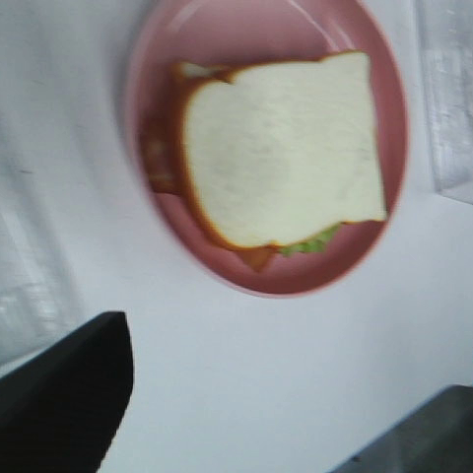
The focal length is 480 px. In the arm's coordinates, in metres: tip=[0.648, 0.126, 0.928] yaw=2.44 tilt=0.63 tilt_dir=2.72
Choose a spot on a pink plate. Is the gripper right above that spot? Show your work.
Pink plate: at (202, 32)
Going straight down, the gripper lands at: (99, 211)
Error right in the picture ~ 0.062 m
Error up in the picture ~ 0.102 m
Picture right, in the arm's axes = (cos(yaw), sin(yaw)) = (cos(2.44), sin(2.44)) = (-0.764, 0.645)
Picture up, in the arm's axes = (-sin(yaw), cos(yaw)) = (-0.645, -0.764)
Move = error right * picture right + error up * picture up = 0.062 * (-0.764, 0.645) + 0.102 * (-0.645, -0.764) = (-0.113, -0.038) m
Target = tip + move = (0.648, 0.126) + (-0.113, -0.038) = (0.535, 0.088) m
Distance to move = sqrt((-0.113)**2 + (-0.038)**2) = 0.119 m
Lined up (within 0.02 m)? 0.119 >= 0.02, so no
